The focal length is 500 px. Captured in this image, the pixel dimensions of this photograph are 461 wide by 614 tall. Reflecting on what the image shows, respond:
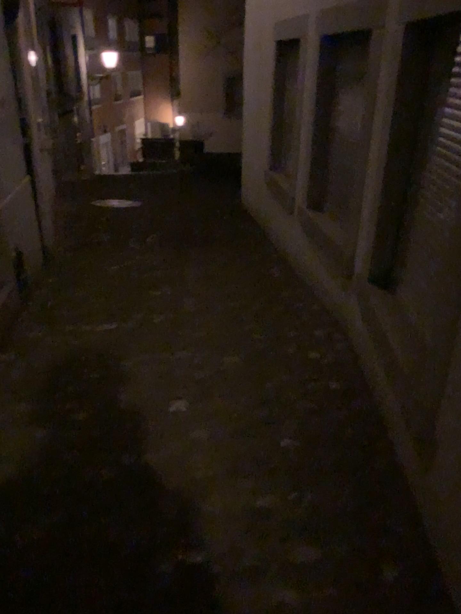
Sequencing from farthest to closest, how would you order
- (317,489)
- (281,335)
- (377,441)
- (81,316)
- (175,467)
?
(81,316), (281,335), (377,441), (175,467), (317,489)

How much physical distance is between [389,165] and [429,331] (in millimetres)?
860

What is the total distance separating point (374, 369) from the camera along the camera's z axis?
2.32 metres

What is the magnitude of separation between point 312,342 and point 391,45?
1604mm

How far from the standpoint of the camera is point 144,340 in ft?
9.92

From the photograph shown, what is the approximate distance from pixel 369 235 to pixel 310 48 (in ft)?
5.82

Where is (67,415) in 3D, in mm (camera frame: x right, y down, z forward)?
(-737, 521, 2279)

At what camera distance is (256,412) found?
2.31m

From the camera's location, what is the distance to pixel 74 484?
1864 millimetres

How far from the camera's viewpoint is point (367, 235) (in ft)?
8.23

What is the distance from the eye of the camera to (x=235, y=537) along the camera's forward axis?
1.64 m

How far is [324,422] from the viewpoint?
224 cm

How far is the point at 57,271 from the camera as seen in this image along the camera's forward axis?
4.17 metres

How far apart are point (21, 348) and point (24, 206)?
3.85ft

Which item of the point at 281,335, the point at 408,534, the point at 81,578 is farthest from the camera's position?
the point at 281,335

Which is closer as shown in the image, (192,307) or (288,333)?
(288,333)

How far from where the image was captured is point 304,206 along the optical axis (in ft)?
12.7

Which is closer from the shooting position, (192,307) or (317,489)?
(317,489)

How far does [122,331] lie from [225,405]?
106 centimetres

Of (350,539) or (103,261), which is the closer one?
(350,539)

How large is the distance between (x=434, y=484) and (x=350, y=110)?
2.34 metres

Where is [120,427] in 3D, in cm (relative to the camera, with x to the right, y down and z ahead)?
(-48, 56, 220)

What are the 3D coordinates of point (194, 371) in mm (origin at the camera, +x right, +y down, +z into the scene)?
(-187, 381, 2672)
